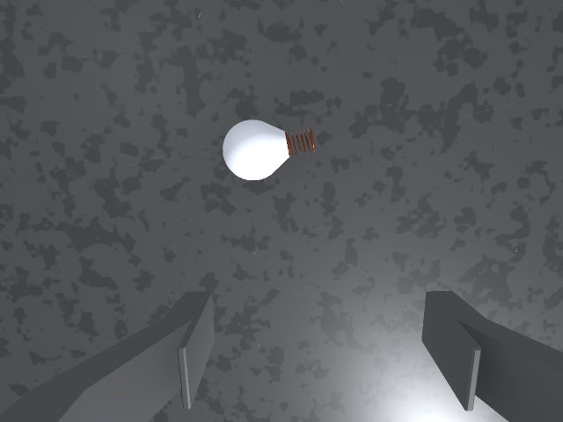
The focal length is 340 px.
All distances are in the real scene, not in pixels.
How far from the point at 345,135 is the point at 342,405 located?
0.512 feet

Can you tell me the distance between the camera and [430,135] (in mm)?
170

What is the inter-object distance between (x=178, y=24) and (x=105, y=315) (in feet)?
0.512

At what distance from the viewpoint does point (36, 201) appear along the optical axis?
0.578ft

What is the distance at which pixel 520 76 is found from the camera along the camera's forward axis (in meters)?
0.164

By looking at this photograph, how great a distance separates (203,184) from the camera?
175 mm

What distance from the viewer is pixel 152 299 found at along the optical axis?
7.39 inches

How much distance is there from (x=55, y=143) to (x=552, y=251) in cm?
26.3

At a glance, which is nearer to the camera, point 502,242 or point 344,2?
point 344,2

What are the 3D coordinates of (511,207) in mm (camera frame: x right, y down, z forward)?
(119, -2, 178)

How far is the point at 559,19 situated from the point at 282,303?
19.2 centimetres

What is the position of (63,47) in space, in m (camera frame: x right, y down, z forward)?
(-0.102, -0.077, 0.161)

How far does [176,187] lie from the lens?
0.175 meters

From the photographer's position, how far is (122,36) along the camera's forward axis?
0.160m

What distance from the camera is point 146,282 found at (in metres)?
0.186

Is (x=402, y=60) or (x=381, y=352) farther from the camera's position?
(x=381, y=352)
